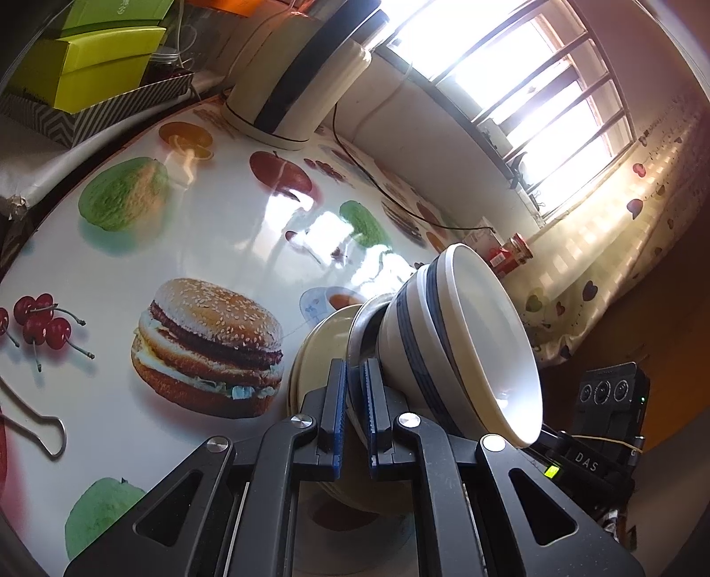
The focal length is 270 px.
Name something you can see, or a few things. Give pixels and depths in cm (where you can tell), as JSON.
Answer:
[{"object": "table", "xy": [111, 266]}, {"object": "kettle", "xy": [301, 80], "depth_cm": 23.8}]

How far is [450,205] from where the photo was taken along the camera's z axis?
26.13 inches

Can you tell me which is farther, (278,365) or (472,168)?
(472,168)

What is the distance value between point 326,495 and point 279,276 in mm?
158

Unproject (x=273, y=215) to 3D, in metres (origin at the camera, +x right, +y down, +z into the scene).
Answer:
(-0.073, -0.076, 0.236)

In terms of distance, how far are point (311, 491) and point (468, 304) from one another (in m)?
0.148

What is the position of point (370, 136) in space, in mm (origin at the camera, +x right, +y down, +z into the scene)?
(38, -351, 522)

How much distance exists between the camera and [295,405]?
0.135 metres

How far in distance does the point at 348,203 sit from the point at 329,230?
0.083 metres

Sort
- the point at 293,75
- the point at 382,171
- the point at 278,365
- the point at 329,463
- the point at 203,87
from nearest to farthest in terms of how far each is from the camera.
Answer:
the point at 329,463
the point at 278,365
the point at 293,75
the point at 203,87
the point at 382,171

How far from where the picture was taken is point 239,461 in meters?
0.062

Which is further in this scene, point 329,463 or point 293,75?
point 293,75

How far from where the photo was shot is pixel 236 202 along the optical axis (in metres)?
0.213

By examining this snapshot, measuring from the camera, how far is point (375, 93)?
0.445 meters

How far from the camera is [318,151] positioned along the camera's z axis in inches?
15.30

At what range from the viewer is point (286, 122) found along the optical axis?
285 millimetres

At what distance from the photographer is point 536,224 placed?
27.71 inches

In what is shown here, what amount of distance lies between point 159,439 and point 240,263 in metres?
0.132
